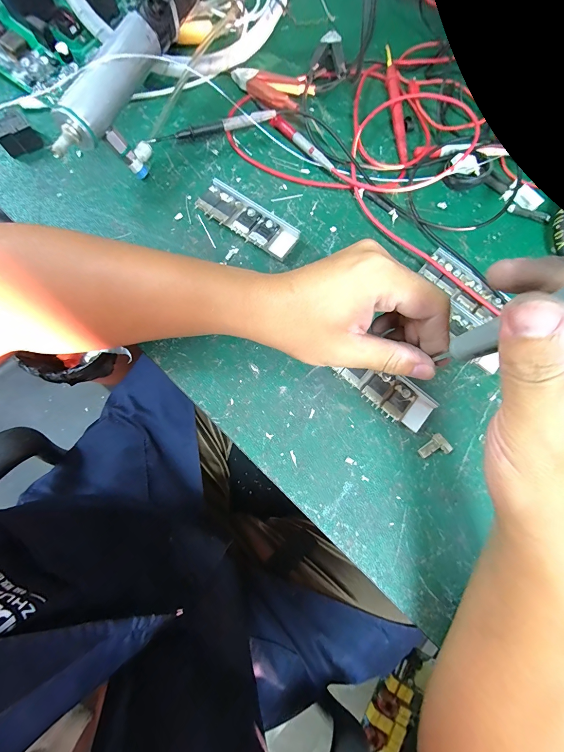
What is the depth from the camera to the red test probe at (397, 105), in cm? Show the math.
Opposite edges: (386, 44), (406, 163)
True size parallel to the image plane ~ 13.0 cm
Size in pixels = sqrt((406 - 386)**2 + (163 - 44)**2) = 121 px
Focal length ~ 300 px
Distance = focal length * true size / size in pixels = 300 * 13.0 / 121 = 32.2 cm
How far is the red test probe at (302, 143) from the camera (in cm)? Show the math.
Opposite edges: (272, 118), (334, 171)
True size parallel to the image plane ~ 8.2 cm
Size in pixels = sqrt((334 - 272)**2 + (171 - 118)**2) = 82 px
Distance = focal length * true size / size in pixels = 300 * 8.2 / 82 = 30.0 cm
